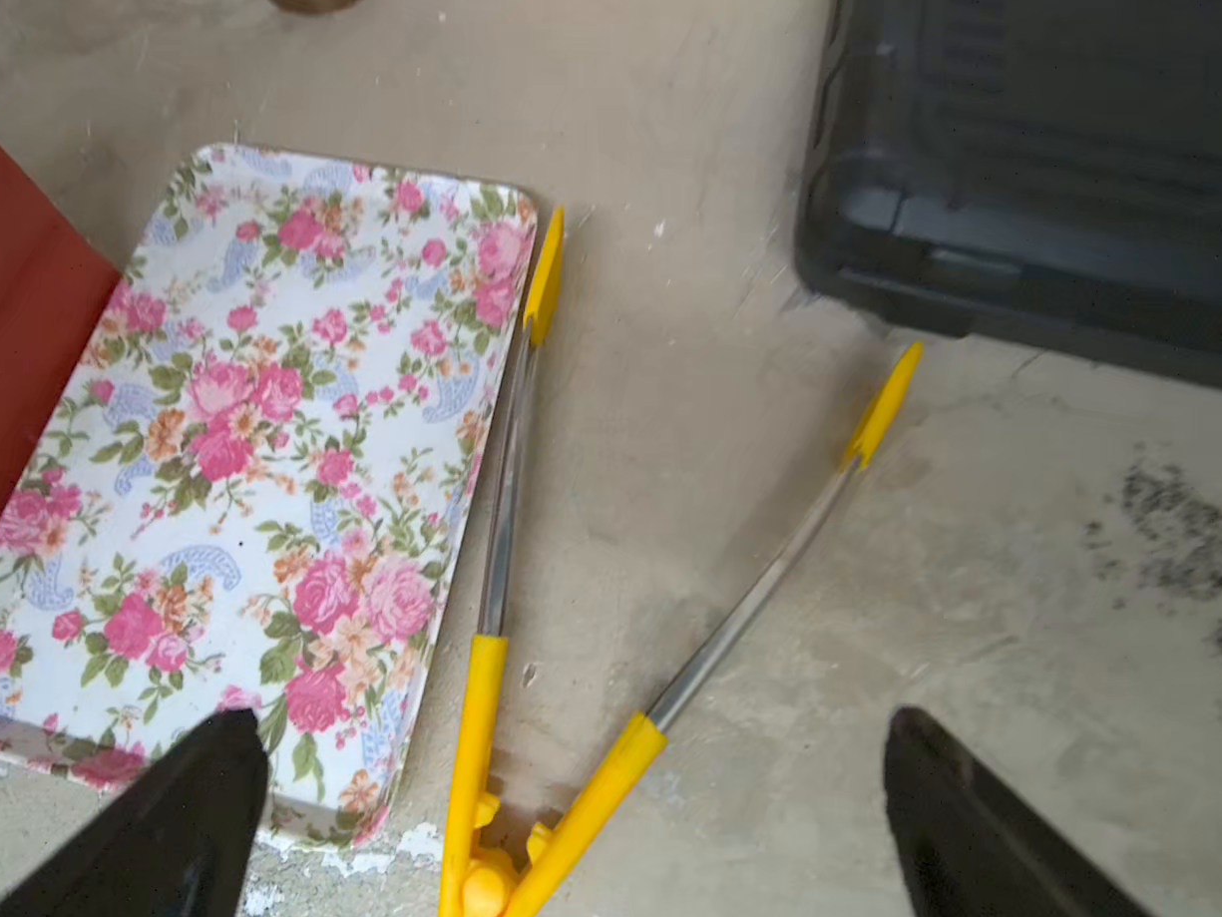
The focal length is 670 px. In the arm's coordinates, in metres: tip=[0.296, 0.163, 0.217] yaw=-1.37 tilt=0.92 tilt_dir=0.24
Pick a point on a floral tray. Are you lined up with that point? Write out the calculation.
Floral tray: at (228, 531)
Spot straight below the gripper: (586, 730)
Error right in the image ≈ -0.167 m
Error up in the image ≈ 0.076 m
Image right, in the arm's axes = (cos(yaw), sin(yaw)) = (cos(-1.37), sin(-1.37)) = (0.199, -0.980)
Image up, in the arm's axes = (-sin(yaw), cos(yaw)) = (0.980, 0.199)
Move = error right × image right + error up × image up = -0.167 × (0.199, -0.980) + 0.076 × (0.980, 0.199) = (0.041, 0.179) m
New position = tip + move = (0.296, 0.163) + (0.041, 0.179) = (0.337, 0.342) m
Length of the move = √(0.041² + 0.179²) = 0.184 m
Lined up (within 0.02 m)? 0.184 ≥ 0.02, so no
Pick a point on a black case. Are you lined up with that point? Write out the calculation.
Black case: at (1166, 128)
Spot straight below the gripper: (586, 730)
Error right in the image ≈ 0.256 m
Error up in the image ≈ 0.222 m
Image right, in the arm's axes = (cos(yaw), sin(yaw)) = (cos(-1.37), sin(-1.37)) = (0.199, -0.980)
Image up, in the arm's axes = (-sin(yaw), cos(yaw)) = (0.980, 0.199)
Move = error right × image right + error up × image up = 0.256 × (0.199, -0.980) + 0.222 × (0.980, 0.199) = (0.269, -0.207) m
New position = tip + move = (0.296, 0.163) + (0.269, -0.207) = (0.565, -0.044) m
Length of the move = √(0.269² + (-0.207)²) = 0.339 m
Lined up (within 0.02 m)? 0.339 ≥ 0.02, so no
